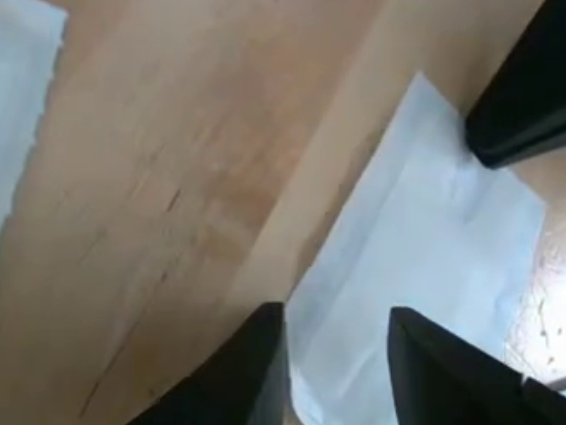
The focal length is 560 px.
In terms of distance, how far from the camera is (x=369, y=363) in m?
0.12

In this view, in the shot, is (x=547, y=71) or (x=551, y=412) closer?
(x=551, y=412)

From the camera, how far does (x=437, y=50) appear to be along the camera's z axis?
13.9 centimetres

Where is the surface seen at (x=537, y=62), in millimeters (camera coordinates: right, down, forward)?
(57, -33, 126)

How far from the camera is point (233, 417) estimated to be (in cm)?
6.4

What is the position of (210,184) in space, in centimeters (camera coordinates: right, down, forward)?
(-1.4, -0.5, 10.7)

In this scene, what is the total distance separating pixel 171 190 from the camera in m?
0.10

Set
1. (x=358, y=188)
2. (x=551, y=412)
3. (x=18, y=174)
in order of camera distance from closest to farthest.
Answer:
(x=551, y=412) → (x=18, y=174) → (x=358, y=188)

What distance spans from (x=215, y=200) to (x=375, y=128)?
0.04 metres

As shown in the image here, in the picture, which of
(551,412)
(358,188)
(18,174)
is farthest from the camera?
(358,188)

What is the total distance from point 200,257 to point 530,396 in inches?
2.35

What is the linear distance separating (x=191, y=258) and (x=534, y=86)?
3.33 inches

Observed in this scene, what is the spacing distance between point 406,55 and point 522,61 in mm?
26

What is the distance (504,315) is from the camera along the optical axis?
132 millimetres

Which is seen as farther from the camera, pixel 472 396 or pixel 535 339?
pixel 535 339

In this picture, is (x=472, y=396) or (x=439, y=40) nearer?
(x=472, y=396)

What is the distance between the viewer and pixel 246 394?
0.229 ft

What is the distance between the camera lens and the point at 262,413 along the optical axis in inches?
2.87

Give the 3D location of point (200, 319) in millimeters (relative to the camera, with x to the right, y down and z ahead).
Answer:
(-15, 19, 102)

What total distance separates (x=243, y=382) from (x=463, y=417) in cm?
2.9

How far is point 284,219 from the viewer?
113mm

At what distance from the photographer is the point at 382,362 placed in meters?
0.12

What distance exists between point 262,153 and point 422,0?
0.199ft
